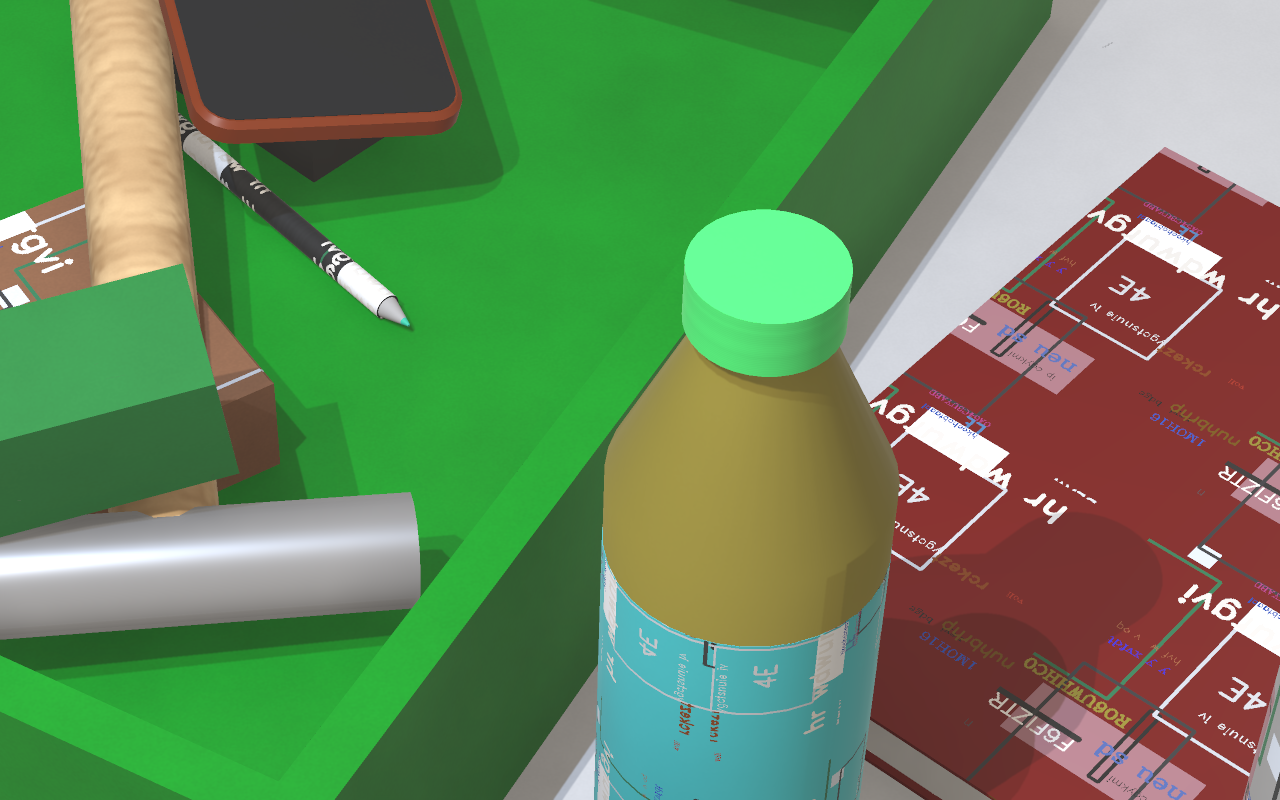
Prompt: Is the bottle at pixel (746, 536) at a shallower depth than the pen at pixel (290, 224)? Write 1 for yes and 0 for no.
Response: 1

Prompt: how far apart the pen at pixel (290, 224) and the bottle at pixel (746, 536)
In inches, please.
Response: 11 inches.

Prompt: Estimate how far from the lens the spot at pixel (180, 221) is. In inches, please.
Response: 29 inches.

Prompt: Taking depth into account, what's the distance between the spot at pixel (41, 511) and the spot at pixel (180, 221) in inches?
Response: 4 inches.

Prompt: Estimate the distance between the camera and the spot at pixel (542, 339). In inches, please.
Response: 31 inches.

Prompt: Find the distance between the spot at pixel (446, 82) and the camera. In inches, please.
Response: 31 inches.

